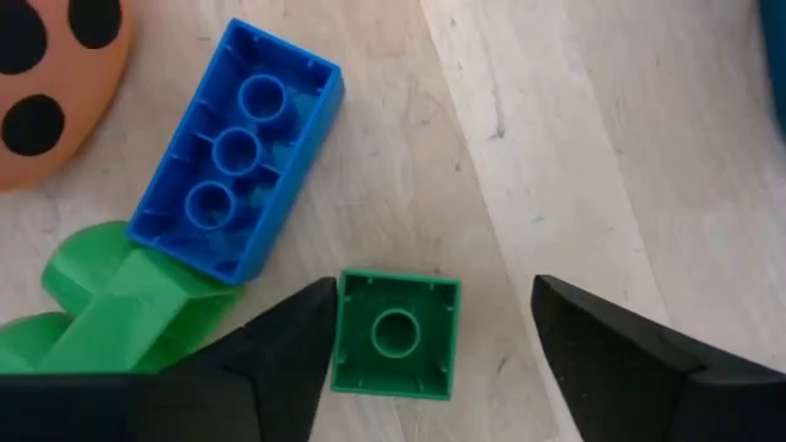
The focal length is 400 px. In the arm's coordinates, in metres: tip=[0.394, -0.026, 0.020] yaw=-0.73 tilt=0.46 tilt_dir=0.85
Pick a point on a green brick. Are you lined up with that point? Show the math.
Green brick: pixel (419, 300)
Going straight down, the gripper lands at: (431, 289)
Gap right in the picture ≈ -0.003 m
Gap up in the picture ≈ -0.003 m
Picture right, in the arm's axes = (cos(yaw), sin(yaw)) = (cos(-0.73), sin(-0.73)) = (0.745, -0.667)
Picture up, in the arm's axes = (-sin(yaw), cos(yaw)) = (0.667, 0.745)
Move = gap right × picture right + gap up × picture up = -0.003 × (0.745, -0.667) + (-0.003) × (0.667, 0.745) = (-0.004, 0.000) m
Goal = tip + move = (0.394, -0.026) + (-0.004, 0.000) = (0.390, -0.026) m
Length of the move = √((-0.004)² + 0.000²) = 0.004 m
Lined up (within 0.02 m)? 0.004 < 0.02, so yes
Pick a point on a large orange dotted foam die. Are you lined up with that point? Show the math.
Large orange dotted foam die: pixel (64, 36)
Going straight down, the gripper lands at: (431, 289)
Gap right in the picture ≈ -0.091 m
Gap up in the picture ≈ 0.062 m
Picture right, in the arm's axes = (cos(yaw), sin(yaw)) = (cos(-0.73), sin(-0.73)) = (0.745, -0.667)
Picture up, in the arm's axes = (-sin(yaw), cos(yaw)) = (0.667, 0.745)
Move = gap right × picture right + gap up × picture up = -0.091 × (0.745, -0.667) + 0.062 × (0.667, 0.745) = (-0.026, 0.107) m
Goal = tip + move = (0.394, -0.026) + (-0.026, 0.107) = (0.368, 0.081) m
Length of the move = √((-0.026)² + 0.107²) = 0.110 m
Lined up (within 0.02 m)? 0.110 ≥ 0.02, so no
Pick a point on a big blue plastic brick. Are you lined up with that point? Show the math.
Big blue plastic brick: pixel (209, 219)
Going straight down, the gripper lands at: (431, 289)
Gap right in the picture ≈ -0.060 m
Gap up in the picture ≈ 0.019 m
Picture right, in the arm's axes = (cos(yaw), sin(yaw)) = (cos(-0.73), sin(-0.73)) = (0.745, -0.667)
Picture up, in the arm's axes = (-sin(yaw), cos(yaw)) = (0.667, 0.745)
Move = gap right × picture right + gap up × picture up = -0.060 × (0.745, -0.667) + 0.019 × (0.667, 0.745) = (-0.032, 0.054) m
Goal = tip + move = (0.394, -0.026) + (-0.032, 0.054) = (0.362, 0.028) m
Length of the move = √((-0.032)² + 0.054²) = 0.063 m
Lined up (within 0.02 m)? 0.063 ≥ 0.02, so no
